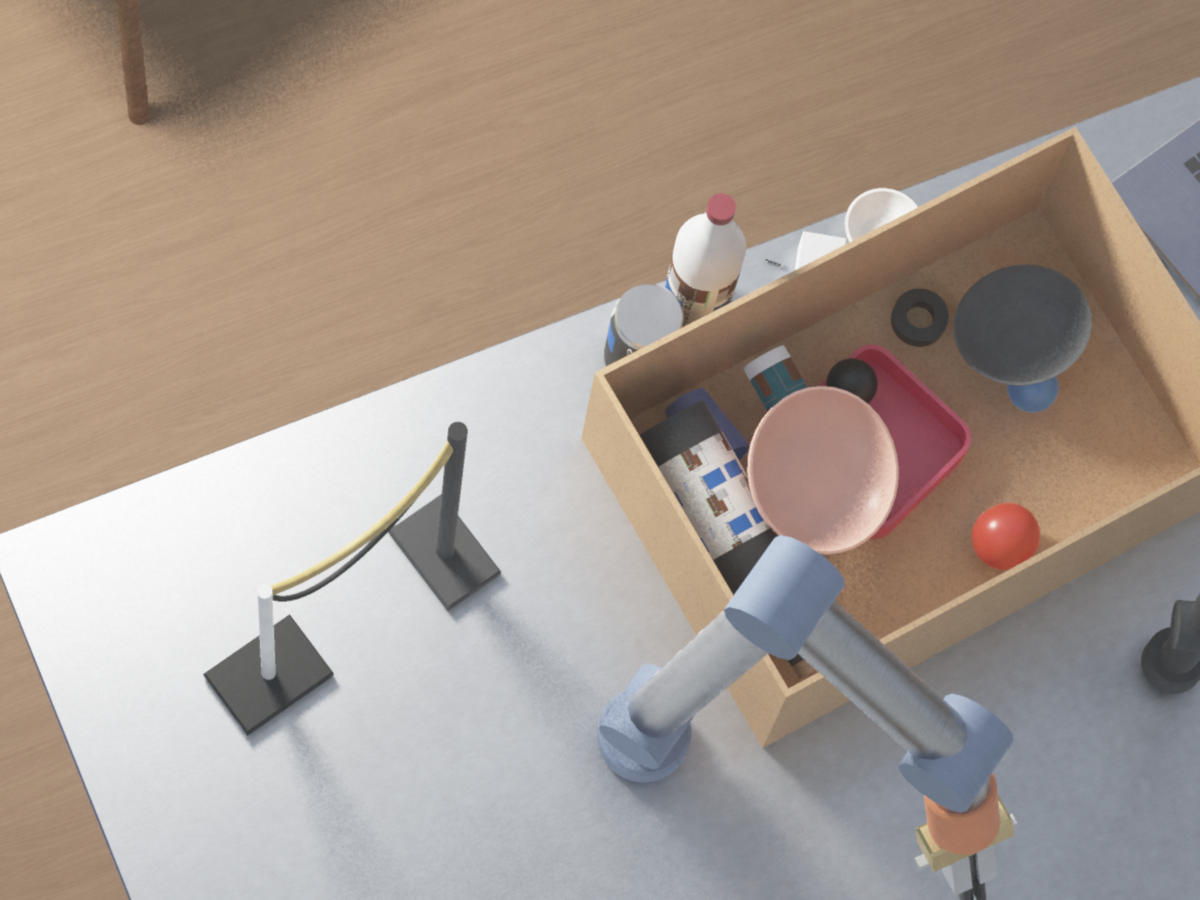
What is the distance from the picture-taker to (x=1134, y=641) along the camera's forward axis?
166.06 inches

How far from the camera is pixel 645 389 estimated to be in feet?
13.706

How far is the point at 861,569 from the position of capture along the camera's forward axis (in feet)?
13.841

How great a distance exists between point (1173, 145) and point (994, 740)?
1.055 meters

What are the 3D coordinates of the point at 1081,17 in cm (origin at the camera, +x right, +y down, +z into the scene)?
(64.7, -58.1, 516.4)

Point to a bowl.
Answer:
(1022,324)

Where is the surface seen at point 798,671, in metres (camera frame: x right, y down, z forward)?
(0.212, 0.237, 4.109)

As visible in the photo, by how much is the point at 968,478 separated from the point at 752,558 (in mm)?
315

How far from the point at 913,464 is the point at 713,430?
0.273 m

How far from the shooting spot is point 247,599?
163.89 inches

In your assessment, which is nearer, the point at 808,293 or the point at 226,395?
the point at 808,293

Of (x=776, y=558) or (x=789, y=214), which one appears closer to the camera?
(x=776, y=558)

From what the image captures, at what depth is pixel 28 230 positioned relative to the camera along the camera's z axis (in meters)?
4.965

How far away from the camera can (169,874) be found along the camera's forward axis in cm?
406.3

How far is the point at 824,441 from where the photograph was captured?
416.3 cm

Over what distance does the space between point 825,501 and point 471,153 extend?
1.071m

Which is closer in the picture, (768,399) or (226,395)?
(768,399)

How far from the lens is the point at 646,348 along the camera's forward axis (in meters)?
4.051
